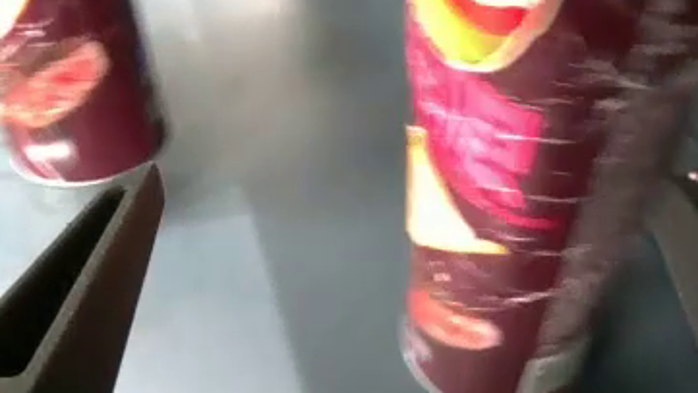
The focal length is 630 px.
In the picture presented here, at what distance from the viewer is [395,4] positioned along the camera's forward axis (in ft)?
1.256

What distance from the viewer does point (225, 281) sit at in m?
0.270

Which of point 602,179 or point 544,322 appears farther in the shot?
point 544,322

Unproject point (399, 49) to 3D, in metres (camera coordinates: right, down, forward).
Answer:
(0.029, -0.083, 0.356)

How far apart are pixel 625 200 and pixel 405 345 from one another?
0.123 metres

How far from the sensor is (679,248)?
109 mm

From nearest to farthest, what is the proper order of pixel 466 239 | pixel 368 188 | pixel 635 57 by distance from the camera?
pixel 635 57, pixel 466 239, pixel 368 188

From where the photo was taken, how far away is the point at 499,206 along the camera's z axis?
5.64 inches

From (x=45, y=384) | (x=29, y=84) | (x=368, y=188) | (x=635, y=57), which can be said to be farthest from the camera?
(x=368, y=188)

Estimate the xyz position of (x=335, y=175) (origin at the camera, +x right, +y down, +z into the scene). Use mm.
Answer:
(-6, -10, 301)

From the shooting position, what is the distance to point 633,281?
24.7cm

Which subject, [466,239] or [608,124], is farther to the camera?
[466,239]

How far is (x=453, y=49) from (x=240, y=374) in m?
0.165

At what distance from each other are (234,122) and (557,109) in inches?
9.28

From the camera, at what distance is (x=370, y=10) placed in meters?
0.382

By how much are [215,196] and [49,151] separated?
7.6 centimetres

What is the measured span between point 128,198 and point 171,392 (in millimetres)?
154

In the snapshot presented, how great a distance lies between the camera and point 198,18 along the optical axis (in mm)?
401

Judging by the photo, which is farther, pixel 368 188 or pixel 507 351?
pixel 368 188

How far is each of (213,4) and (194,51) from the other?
0.048 meters

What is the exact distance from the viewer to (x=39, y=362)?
0.256 feet

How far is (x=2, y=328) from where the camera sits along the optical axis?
8.4 cm

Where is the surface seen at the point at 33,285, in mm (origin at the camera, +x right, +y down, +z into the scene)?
(-45, 13, 90)
